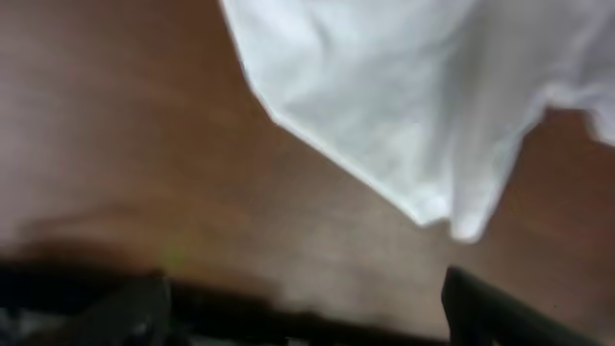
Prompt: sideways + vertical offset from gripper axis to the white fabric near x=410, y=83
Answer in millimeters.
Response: Right 56 mm, up 42 mm.

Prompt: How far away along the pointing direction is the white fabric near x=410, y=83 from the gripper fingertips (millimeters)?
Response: 103 mm.

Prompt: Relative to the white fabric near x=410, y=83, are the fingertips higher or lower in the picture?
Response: Lower.

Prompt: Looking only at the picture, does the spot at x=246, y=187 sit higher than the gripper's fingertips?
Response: Yes.

